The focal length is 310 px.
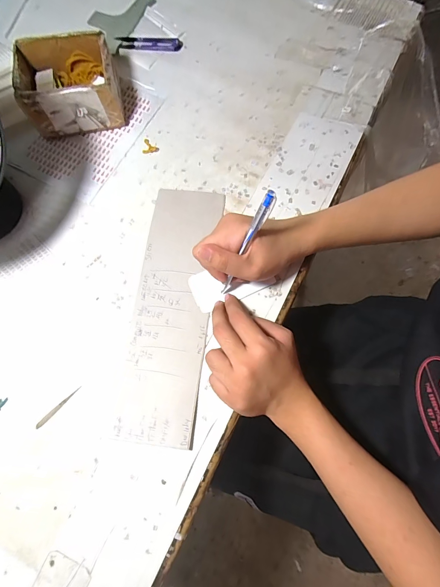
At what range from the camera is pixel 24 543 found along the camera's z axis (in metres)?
0.30

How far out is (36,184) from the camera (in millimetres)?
458

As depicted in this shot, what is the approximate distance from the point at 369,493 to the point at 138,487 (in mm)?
232

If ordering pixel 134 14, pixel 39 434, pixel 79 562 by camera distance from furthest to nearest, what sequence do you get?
pixel 134 14 → pixel 39 434 → pixel 79 562

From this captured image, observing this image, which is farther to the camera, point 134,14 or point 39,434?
point 134,14

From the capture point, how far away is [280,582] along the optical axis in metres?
0.97

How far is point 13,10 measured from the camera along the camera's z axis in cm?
57.8

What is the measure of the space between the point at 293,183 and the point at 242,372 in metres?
0.27

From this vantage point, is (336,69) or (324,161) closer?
(324,161)

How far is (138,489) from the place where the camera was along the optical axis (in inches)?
12.30

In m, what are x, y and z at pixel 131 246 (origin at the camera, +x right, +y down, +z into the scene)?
(-0.114, -0.059, 0.415)

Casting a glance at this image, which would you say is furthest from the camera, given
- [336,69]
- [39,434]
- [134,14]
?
[134,14]

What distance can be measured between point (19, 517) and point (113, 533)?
0.334ft

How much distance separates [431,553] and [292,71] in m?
0.61

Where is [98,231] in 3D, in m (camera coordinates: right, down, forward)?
(-0.159, -0.079, 0.424)

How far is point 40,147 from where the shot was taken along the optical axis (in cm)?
47.8

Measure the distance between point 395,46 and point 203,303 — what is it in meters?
0.50

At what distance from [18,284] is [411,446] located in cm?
49.5

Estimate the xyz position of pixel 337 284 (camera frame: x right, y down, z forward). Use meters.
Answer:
(0.500, -0.033, 1.296)

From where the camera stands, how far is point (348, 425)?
1.192ft

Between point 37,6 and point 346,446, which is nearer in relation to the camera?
point 346,446

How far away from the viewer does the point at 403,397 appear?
1.089 ft

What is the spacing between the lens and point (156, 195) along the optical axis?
43.9cm
